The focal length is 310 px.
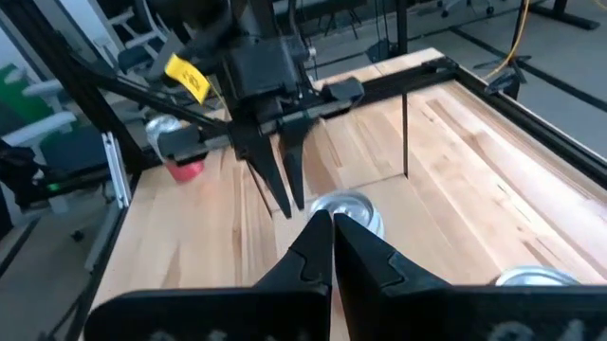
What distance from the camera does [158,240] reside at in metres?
0.51

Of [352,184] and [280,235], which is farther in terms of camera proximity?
[352,184]

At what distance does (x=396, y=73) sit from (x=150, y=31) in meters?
2.59

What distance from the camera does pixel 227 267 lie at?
44.2cm

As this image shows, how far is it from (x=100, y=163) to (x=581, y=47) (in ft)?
10.02

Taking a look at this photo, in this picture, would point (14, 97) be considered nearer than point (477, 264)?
No

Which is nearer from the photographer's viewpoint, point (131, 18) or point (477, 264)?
point (477, 264)

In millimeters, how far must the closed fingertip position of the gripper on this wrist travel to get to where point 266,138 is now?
166

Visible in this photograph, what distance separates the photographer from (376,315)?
61 mm

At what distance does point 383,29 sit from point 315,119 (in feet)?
10.86

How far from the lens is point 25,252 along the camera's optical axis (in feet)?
6.08

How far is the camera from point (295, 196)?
0.27 m

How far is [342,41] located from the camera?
10.724 feet

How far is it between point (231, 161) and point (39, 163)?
0.46m

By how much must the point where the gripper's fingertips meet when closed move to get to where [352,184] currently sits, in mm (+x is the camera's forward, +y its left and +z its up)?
(403, -60, -5)

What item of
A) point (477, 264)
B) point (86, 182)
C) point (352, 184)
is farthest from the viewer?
point (86, 182)

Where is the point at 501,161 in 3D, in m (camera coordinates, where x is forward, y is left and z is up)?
(0.477, -0.299, 0.014)

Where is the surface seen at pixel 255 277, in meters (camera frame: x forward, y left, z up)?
(0.420, 0.074, -0.146)

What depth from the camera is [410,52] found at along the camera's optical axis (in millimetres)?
2792

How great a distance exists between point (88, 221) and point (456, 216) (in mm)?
2227

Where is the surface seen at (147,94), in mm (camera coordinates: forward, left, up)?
(590, 314, 147)

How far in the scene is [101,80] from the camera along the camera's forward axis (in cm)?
55.1

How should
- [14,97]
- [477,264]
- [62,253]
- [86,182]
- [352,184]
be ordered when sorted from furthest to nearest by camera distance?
[62,253] → [14,97] → [86,182] → [352,184] → [477,264]

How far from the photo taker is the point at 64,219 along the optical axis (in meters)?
2.01

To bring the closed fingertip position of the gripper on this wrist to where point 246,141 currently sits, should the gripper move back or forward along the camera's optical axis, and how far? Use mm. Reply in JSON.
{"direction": "forward", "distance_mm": 145}

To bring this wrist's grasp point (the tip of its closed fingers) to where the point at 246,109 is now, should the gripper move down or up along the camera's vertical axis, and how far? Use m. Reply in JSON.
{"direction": "up", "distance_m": 0.069}

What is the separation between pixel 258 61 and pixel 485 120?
49.5cm
